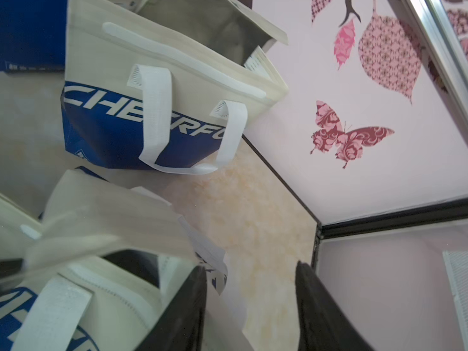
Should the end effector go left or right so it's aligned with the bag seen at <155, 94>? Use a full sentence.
The bag seen at <155, 94> is positioned to the gripper's left.
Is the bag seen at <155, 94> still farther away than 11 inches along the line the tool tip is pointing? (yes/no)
No.
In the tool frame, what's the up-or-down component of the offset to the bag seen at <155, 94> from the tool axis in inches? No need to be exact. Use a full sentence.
The end-effector-frame vertical offset from the gripper line to the bag seen at <155, 94> comes out to 2 inches up.
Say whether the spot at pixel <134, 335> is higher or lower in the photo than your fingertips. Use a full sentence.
The spot at pixel <134, 335> is lower in the photo.
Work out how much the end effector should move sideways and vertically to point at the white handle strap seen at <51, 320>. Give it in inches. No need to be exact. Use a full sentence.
Aiming the tool tip at the white handle strap seen at <51, 320> without moving forward requires 5 inches to the left and 3 inches down.
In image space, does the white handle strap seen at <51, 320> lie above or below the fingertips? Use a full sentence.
The white handle strap seen at <51, 320> appears below the fingertips in the 2D image.
